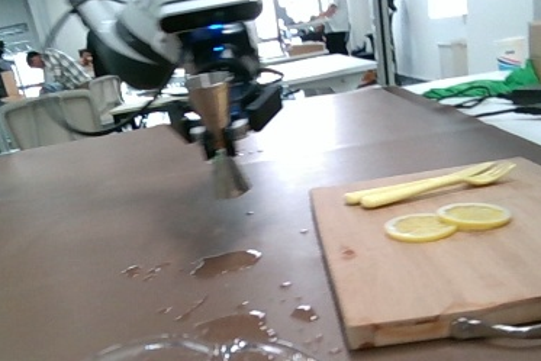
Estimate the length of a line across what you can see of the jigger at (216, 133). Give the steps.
Physical size ≈ 10.3 cm
Edges: (205, 72), (229, 198)
Apparent size = √((229 − 205)² + (198 − 72)²) = 128 px
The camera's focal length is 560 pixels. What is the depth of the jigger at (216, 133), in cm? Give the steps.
Distance from the camera = focal length × physical size / apparent size = 560 × 10.3 / 128 = 45.1 cm
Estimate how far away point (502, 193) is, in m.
0.517
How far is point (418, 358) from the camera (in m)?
0.321
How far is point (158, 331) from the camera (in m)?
0.413
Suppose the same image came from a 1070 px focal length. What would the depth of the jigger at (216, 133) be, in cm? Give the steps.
Distance from the camera = focal length × physical size / apparent size = 1070 × 10.3 / 128 = 86.1 cm
